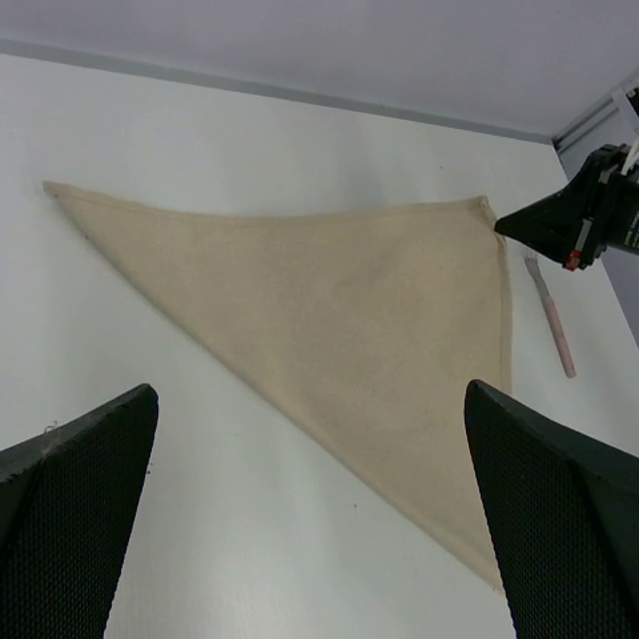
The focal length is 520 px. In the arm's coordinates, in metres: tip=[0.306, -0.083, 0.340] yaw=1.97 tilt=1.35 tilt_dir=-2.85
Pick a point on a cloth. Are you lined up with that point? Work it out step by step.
Cloth: at (361, 320)
Going straight down, the gripper lands at: (138, 506)
Offset right in the image ≈ 0.213 m
Offset up in the image ≈ 0.206 m
Image right, in the arm's axes = (cos(yaw), sin(yaw)) = (cos(1.97), sin(1.97)) = (-0.389, 0.921)
Image up, in the arm's axes = (-sin(yaw), cos(yaw)) = (-0.921, -0.389)
Move = offset right * image right + offset up * image up = 0.213 * (-0.389, 0.921) + 0.206 * (-0.921, -0.389) = (-0.273, 0.116) m
Target = tip + move = (0.306, -0.083) + (-0.273, 0.116) = (0.033, 0.033) m
Distance to move = sqrt((-0.273)^2 + 0.116^2) = 0.297 m
Lined up (within 0.02 m)? 0.297 >= 0.02, so no
